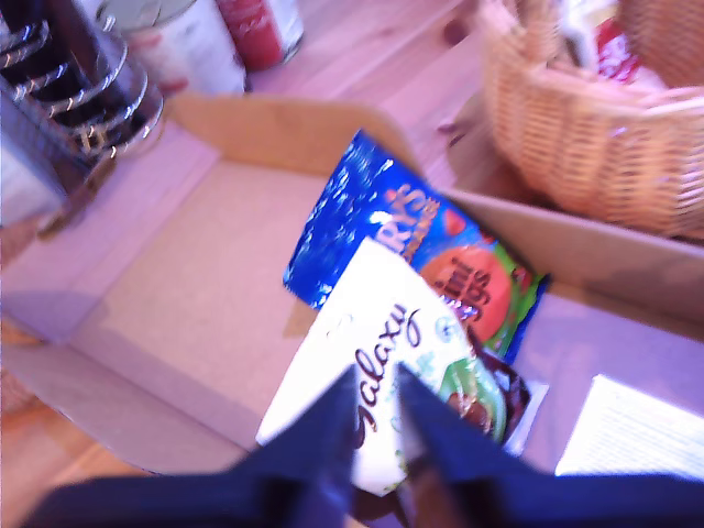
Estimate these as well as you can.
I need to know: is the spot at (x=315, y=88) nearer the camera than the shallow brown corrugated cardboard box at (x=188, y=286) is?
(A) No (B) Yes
A
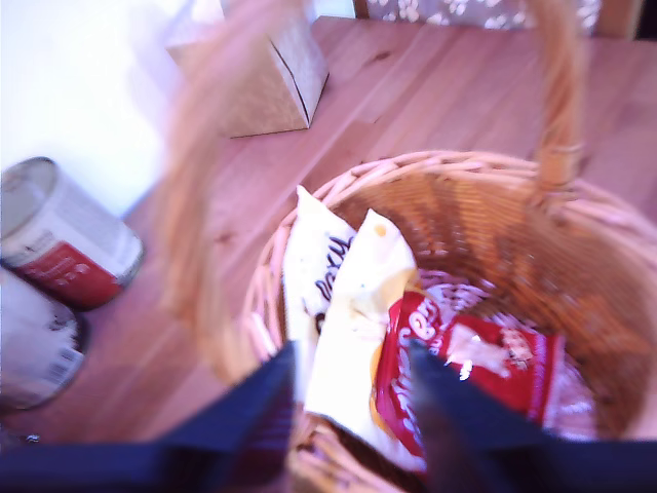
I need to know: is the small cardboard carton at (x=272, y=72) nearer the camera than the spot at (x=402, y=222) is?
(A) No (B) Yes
A
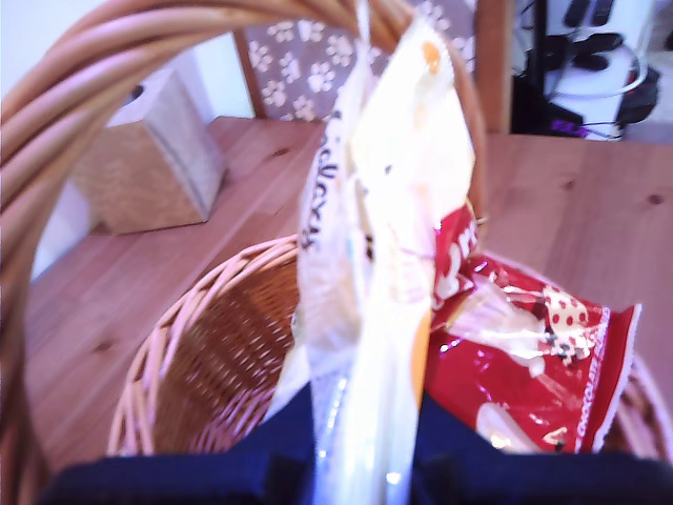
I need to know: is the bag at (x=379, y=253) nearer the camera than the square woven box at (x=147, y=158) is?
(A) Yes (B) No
A
